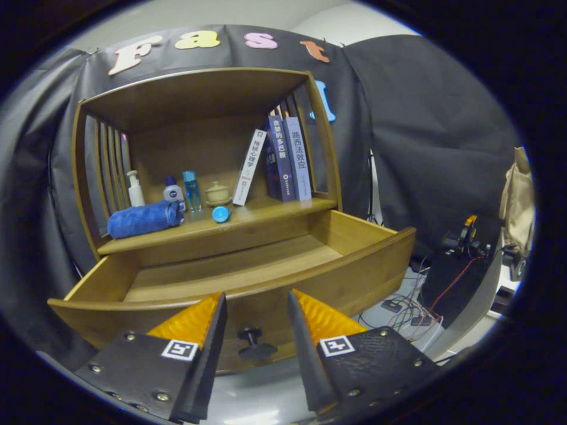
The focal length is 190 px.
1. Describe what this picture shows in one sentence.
A two-fingered gripper faces a small wooden shelf unit with a pulled-out, empty drawer, and the shelf above holds books, bottles, a rolled blue towel and a few other small items in front of dark curtains.
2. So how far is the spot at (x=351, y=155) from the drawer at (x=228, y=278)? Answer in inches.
Estimated: 37.8 inches.
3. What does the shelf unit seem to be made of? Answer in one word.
Wood
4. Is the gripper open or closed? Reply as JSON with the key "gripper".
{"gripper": "open"}
